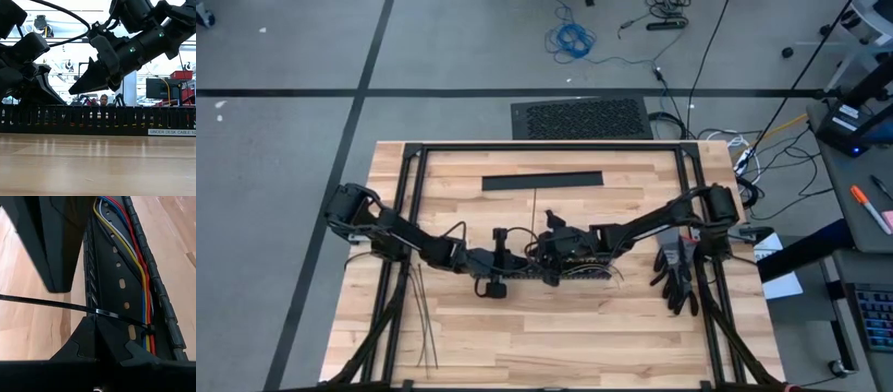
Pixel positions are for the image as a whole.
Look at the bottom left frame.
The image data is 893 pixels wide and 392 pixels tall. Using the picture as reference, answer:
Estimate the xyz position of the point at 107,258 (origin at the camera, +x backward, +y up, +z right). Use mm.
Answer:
(-177, 35, 8)

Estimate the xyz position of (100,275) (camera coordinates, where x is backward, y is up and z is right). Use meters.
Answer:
(-0.168, 0.018, 0.001)

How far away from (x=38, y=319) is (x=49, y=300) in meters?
0.024

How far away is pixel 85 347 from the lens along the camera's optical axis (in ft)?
0.219

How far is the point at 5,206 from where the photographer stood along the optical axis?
0.088 meters

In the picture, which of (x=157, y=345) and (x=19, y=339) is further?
(x=19, y=339)

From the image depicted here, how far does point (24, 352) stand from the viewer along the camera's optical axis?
0.163m

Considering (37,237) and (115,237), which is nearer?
(37,237)

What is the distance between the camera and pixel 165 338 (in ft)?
0.412

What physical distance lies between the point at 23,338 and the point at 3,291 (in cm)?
8.3

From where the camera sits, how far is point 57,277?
3.62 inches

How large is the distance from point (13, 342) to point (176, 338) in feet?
0.486

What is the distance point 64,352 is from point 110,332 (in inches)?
1.10

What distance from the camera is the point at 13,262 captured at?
24.4 cm

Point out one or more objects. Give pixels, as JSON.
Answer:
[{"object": "ziptie", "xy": [3, 296]}]

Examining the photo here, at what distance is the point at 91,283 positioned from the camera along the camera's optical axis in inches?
5.90

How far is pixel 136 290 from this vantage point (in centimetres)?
15.0

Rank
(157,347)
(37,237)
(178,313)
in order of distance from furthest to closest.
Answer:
(178,313)
(157,347)
(37,237)
